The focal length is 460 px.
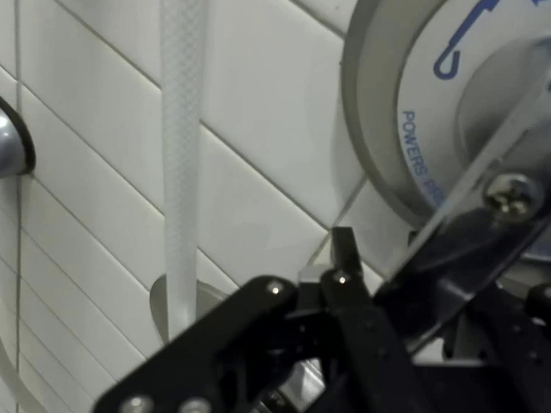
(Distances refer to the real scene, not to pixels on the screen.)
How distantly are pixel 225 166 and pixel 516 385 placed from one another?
169 mm

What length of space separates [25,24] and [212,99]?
6.16 inches

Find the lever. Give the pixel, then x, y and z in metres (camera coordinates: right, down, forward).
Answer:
(503, 201), at (0.047, -0.001, 0.092)

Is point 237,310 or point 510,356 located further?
point 237,310

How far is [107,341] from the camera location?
402mm

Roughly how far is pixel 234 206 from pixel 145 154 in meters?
0.069

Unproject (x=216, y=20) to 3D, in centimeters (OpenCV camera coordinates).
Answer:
(-2.4, -7.8, 19.6)

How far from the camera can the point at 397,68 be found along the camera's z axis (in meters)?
0.145

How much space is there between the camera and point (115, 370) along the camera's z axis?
0.413 metres

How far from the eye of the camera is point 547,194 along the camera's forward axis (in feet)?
0.285

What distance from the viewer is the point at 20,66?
31.3 cm

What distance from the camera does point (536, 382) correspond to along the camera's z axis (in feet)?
0.257

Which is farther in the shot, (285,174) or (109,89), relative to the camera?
(109,89)

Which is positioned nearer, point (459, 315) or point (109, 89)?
point (459, 315)

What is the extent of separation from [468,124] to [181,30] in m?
0.106

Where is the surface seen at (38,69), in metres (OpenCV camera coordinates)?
(-0.149, -0.087, 0.301)

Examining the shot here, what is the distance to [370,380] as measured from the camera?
7.9 cm

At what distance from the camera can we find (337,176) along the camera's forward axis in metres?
0.189
